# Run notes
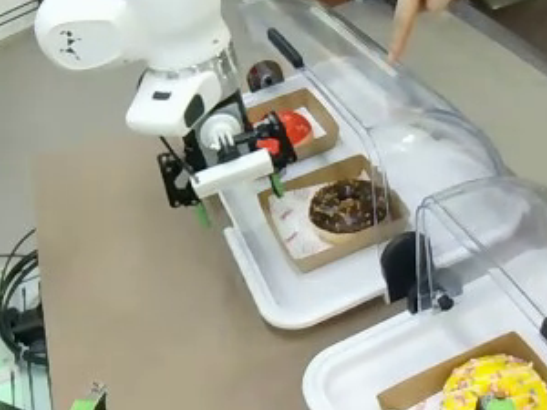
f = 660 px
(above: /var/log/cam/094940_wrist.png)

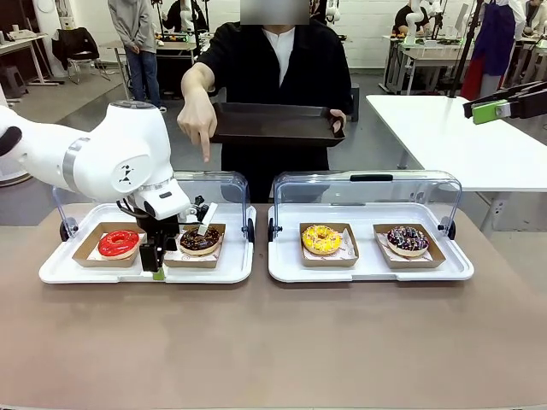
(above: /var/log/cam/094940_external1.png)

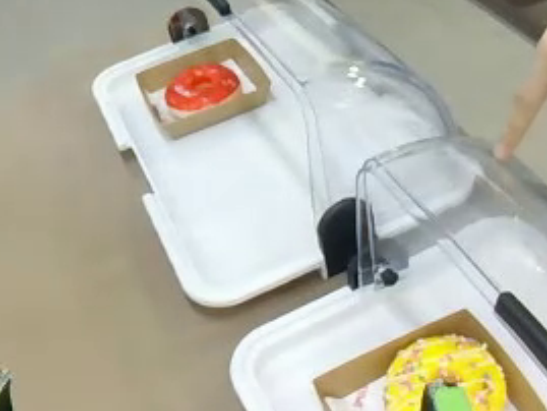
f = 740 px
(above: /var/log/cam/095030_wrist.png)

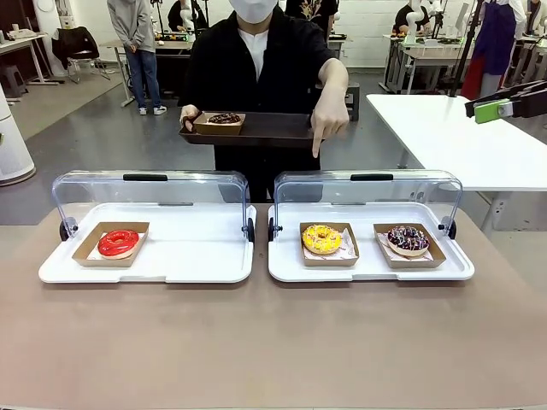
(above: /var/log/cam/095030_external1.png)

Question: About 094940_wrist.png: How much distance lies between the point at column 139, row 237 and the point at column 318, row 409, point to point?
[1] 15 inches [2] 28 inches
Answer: [1] 15 inches

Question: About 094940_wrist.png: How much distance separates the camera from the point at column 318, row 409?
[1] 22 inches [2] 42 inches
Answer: [1] 22 inches

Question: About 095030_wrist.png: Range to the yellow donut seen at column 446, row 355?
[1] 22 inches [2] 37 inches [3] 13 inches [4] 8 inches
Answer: [1] 22 inches

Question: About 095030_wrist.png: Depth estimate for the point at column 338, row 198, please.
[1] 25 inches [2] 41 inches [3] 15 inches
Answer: [1] 25 inches

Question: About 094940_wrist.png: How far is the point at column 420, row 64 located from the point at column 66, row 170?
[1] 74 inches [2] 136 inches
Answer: [1] 74 inches

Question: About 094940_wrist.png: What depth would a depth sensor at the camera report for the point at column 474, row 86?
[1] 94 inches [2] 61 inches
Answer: [1] 94 inches

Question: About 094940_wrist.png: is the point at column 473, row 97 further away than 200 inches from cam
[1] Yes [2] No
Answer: [2] No

